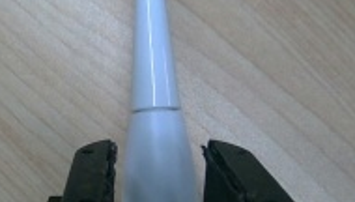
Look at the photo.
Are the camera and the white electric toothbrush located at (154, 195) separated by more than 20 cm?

Nope.

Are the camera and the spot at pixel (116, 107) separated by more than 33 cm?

Nope.

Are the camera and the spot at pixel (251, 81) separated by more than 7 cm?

Yep.

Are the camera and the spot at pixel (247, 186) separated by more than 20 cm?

Nope.

